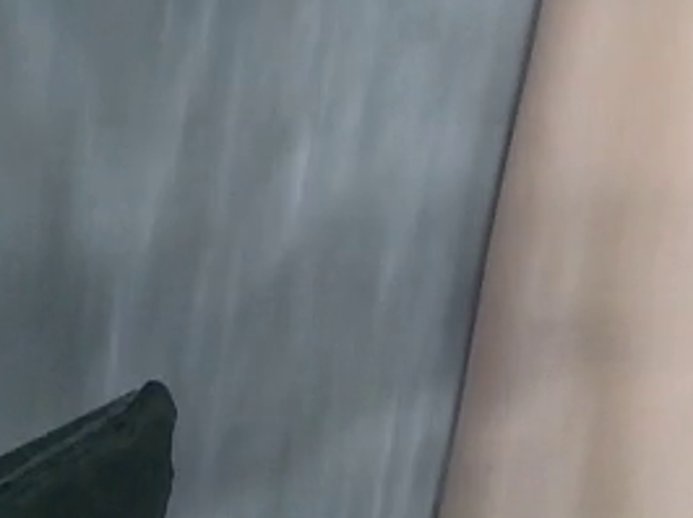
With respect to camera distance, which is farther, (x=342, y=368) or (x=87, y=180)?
(x=342, y=368)

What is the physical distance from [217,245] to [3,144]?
0.034 meters

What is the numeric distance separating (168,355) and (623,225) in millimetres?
91

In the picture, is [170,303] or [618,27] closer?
[170,303]

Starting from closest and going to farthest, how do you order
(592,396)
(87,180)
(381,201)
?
(87,180) < (381,201) < (592,396)

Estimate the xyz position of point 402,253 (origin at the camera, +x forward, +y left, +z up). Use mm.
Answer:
(183, -10, 1)

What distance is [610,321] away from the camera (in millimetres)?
199

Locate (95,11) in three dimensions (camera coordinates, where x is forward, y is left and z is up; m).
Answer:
(0.154, 0.035, 0.035)

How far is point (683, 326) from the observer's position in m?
0.207

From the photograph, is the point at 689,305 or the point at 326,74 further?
the point at 689,305

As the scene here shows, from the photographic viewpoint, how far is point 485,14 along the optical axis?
18.2cm

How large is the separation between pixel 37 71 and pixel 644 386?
0.129m

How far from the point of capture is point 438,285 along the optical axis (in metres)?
0.187

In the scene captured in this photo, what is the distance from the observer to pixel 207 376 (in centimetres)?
17.0

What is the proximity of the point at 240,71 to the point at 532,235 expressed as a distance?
6.3 centimetres

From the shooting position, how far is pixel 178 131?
6.38 inches

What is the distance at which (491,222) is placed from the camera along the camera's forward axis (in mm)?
191

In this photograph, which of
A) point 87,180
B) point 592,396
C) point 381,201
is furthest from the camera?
point 592,396

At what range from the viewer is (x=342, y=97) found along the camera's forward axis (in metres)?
0.173

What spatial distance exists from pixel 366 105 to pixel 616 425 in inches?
3.34

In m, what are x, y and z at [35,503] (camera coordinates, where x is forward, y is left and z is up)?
(0.111, 0.032, -0.026)

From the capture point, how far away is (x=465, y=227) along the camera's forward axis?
0.188 m

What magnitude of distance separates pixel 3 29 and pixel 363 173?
0.194 feet
